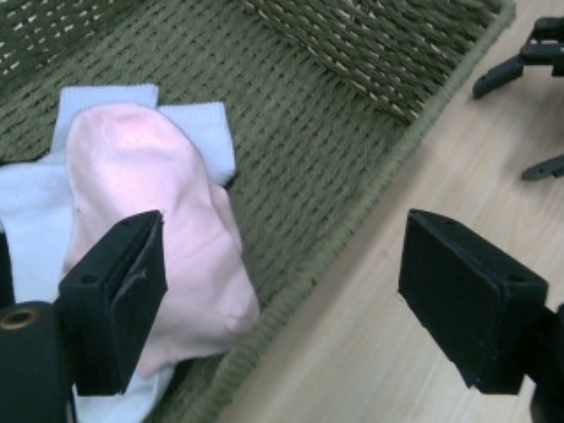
Which is closer to where the photo was taken from, the pale pink sock at (185, 258) or the surface at (496, 353)?
The surface at (496, 353).
Need depth of the surface at (441, 282) from the camera.
Approx. 0.087 m.
From the surface at (496, 353), how far is the pale pink sock at (185, 258)?
Approx. 0.150 m.
